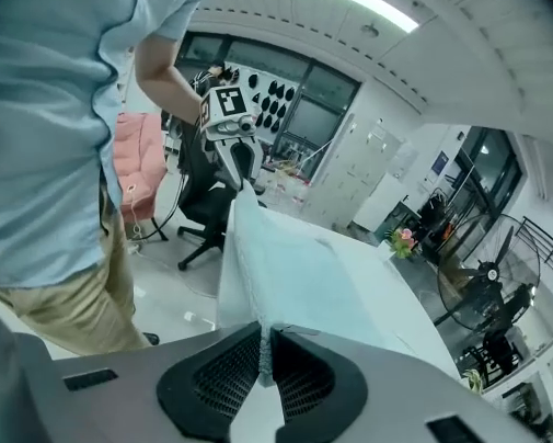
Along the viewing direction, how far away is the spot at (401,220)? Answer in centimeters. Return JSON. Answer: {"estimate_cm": 316.4}
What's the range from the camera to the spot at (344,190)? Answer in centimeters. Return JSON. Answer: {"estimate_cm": 270.9}
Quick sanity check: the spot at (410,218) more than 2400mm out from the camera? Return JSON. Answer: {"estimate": true}
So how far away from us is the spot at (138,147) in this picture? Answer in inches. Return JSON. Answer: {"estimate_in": 39.9}
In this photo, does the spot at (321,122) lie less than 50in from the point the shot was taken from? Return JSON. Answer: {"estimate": false}
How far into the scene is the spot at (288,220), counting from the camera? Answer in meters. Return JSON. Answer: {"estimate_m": 0.519}
